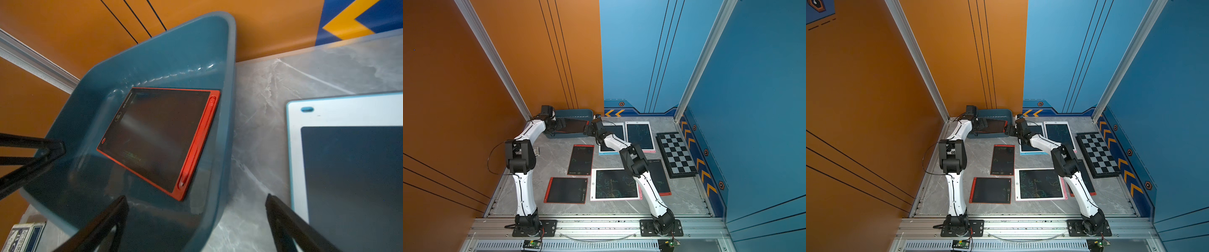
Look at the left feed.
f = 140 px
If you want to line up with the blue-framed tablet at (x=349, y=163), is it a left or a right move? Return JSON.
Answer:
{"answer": "right"}
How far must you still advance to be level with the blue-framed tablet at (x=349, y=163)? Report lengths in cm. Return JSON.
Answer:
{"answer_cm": 2.9}
